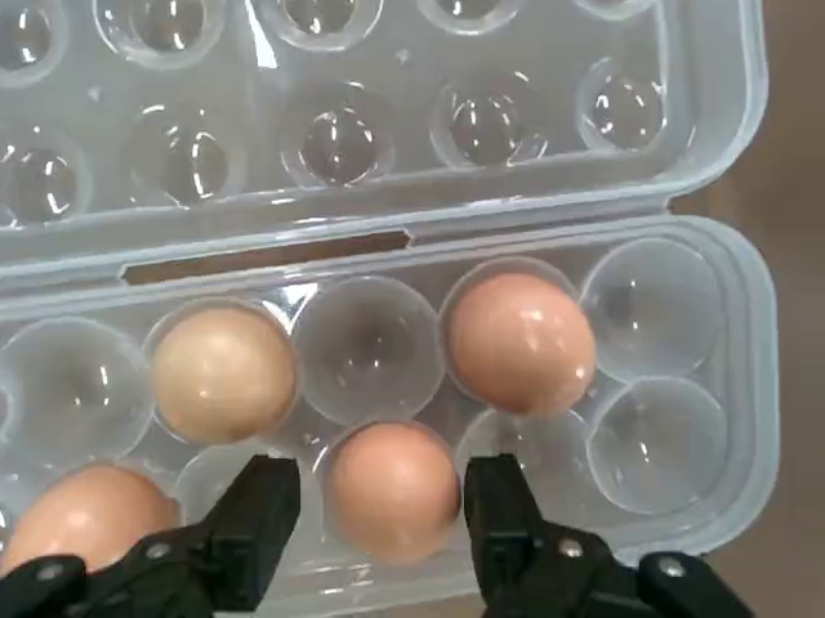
**Question:** The orange-brown egg at pixel [520, 337] — how wide is it in reality? [cm] Leave out the unit.
**Answer:** 4.4

